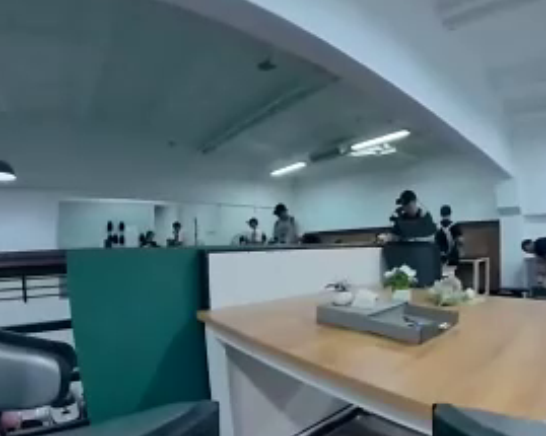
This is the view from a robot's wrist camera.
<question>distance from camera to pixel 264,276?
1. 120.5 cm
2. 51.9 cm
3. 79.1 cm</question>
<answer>1</answer>
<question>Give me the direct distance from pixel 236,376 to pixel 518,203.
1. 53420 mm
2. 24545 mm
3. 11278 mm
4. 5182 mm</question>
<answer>4</answer>
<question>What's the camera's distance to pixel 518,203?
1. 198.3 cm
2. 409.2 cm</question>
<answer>2</answer>
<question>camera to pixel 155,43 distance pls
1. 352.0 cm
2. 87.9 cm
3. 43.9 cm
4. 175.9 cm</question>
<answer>1</answer>
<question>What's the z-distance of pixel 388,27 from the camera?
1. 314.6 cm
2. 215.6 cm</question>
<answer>2</answer>
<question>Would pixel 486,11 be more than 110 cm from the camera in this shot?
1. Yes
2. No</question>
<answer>1</answer>
